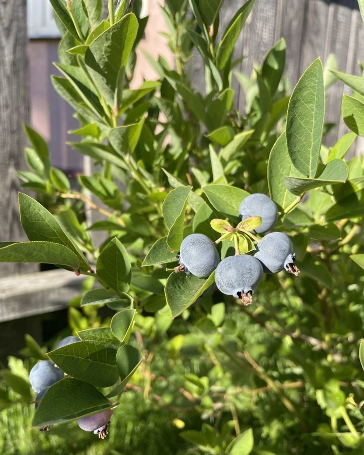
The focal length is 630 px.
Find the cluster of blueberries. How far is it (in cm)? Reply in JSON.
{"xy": [239, 265], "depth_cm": 19.7}
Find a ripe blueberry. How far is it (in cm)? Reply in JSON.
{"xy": [238, 276], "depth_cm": 19.6}
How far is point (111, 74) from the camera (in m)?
0.24
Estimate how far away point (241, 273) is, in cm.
19.6
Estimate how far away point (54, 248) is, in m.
0.21
